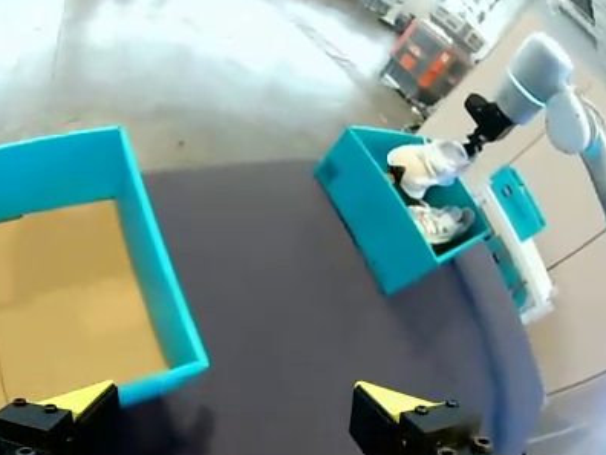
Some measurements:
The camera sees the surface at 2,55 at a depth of 1.376m.
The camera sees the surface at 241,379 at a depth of 0.382m.
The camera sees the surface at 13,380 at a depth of 0.223m.
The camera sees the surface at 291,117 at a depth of 2.355m.
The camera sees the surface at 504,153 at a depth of 2.101m.
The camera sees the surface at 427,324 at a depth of 0.631m.
